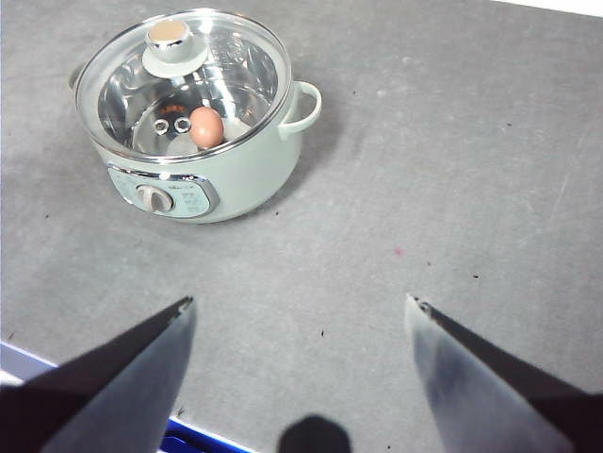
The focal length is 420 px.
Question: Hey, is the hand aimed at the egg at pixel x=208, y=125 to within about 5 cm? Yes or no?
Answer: no

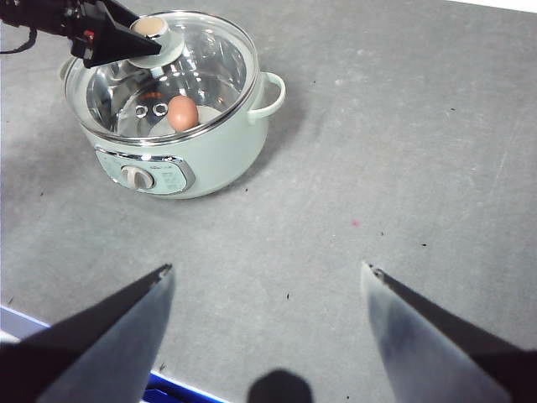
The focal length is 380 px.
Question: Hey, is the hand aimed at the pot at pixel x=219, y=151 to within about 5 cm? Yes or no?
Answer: no

